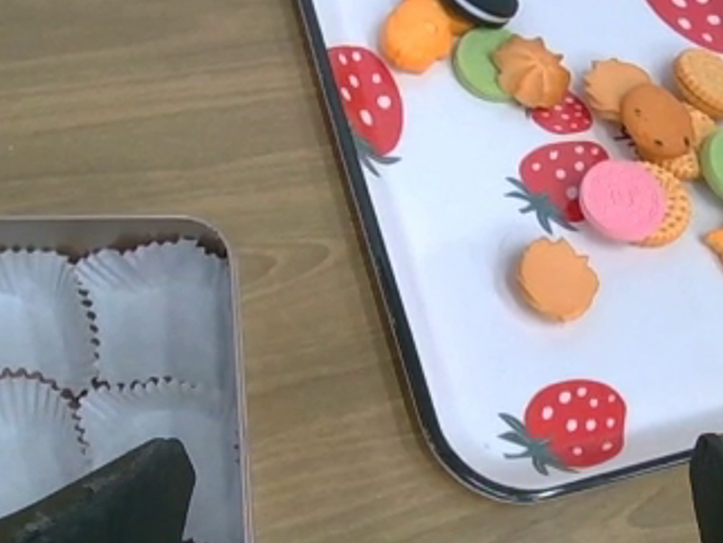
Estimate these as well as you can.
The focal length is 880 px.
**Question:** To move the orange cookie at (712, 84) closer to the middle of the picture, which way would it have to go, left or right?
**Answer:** Left.

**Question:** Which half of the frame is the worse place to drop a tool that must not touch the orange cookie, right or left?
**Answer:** Right.

